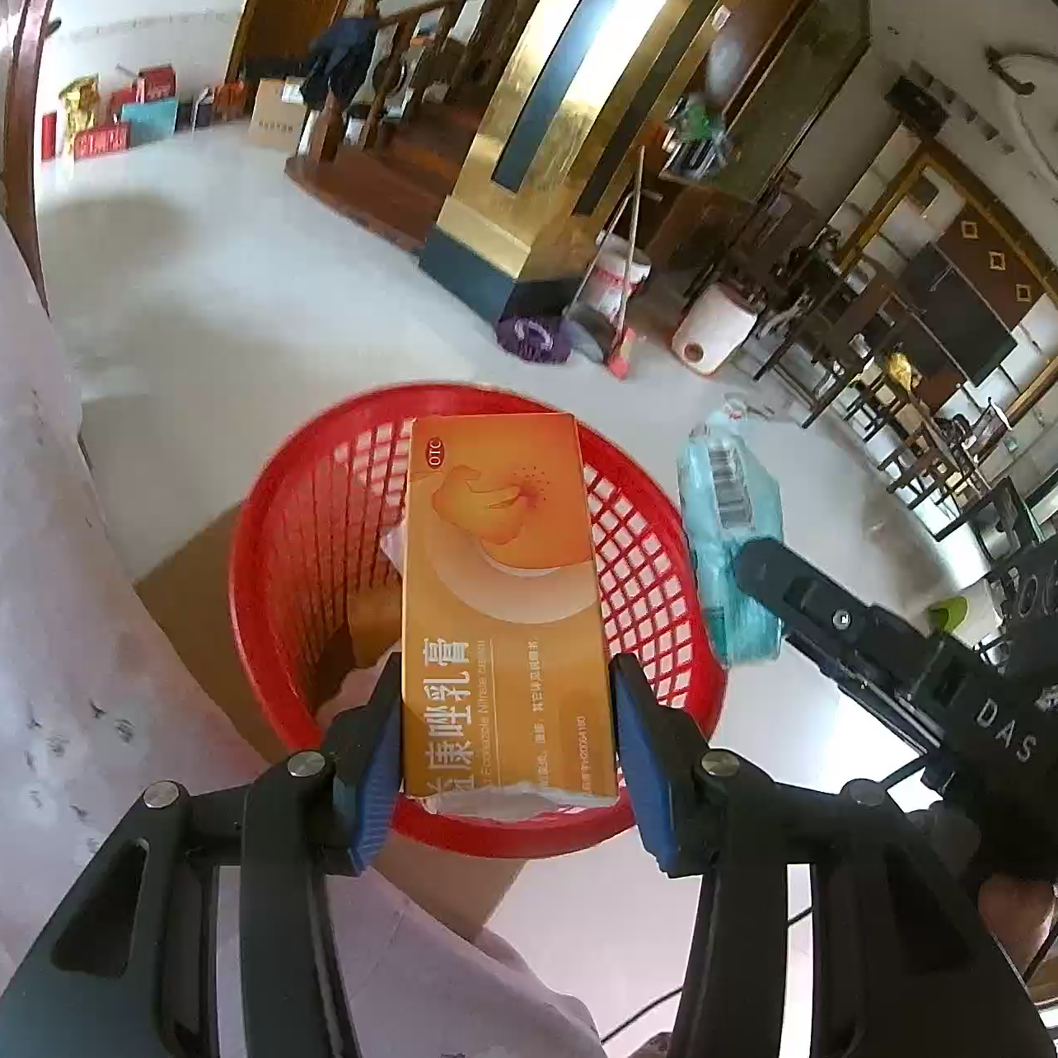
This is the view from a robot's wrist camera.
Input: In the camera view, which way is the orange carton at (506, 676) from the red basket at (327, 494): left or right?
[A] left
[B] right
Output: B
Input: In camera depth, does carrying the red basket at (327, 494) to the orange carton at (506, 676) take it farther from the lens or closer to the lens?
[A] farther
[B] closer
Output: B
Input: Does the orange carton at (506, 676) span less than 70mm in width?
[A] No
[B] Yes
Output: B
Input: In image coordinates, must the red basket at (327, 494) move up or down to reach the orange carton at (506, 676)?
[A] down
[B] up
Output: A
